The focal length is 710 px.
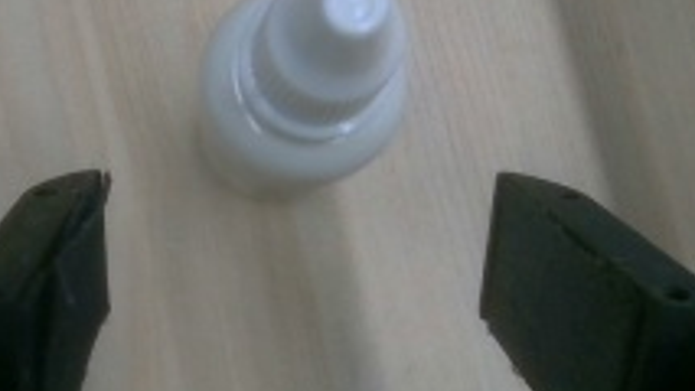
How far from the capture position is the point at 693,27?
0.559ft

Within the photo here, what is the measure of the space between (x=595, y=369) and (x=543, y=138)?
87mm

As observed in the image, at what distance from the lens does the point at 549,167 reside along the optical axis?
163 millimetres

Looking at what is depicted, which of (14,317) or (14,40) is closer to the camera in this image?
(14,317)

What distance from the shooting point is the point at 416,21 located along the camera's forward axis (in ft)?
0.519

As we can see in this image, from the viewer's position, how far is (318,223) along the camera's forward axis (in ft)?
0.501

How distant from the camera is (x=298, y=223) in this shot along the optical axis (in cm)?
15.2

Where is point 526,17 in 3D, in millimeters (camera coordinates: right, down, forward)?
(39, -39, 163)

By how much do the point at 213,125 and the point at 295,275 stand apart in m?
0.038

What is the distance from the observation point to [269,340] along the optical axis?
0.150 m

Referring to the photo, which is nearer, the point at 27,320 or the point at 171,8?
the point at 27,320

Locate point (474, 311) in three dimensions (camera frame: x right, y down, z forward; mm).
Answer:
(26, 25, 159)

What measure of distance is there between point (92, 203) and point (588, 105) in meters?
0.116

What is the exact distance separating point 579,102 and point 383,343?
6.8 centimetres

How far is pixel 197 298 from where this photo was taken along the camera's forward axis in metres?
0.147

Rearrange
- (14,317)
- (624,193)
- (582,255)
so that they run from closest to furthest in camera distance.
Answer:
(14,317) < (582,255) < (624,193)

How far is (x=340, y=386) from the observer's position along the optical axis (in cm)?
15.3
